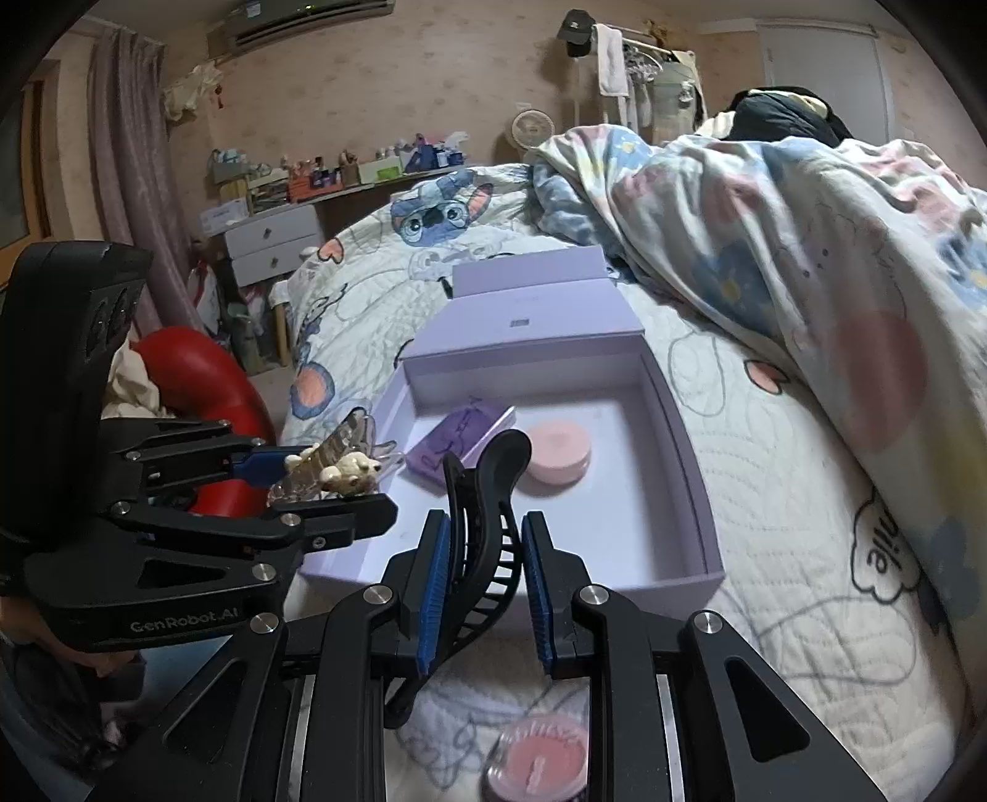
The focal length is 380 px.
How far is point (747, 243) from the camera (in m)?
0.321
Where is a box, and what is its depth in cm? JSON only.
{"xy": [217, 218], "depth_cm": 111.1}
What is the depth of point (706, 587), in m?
0.140
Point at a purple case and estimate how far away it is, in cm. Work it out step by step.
Position in the image: (470, 424)
Edge pixels: (422, 476), (499, 404)
Apparent size = sqrt((499 - 422)^2 + (476 - 404)^2) = 105 px
Physical size ≈ 8.9 cm
Distance from the camera = focal length * physical size / apparent size = 380 * 8.9 / 105 = 32.2 cm
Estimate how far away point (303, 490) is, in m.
0.141
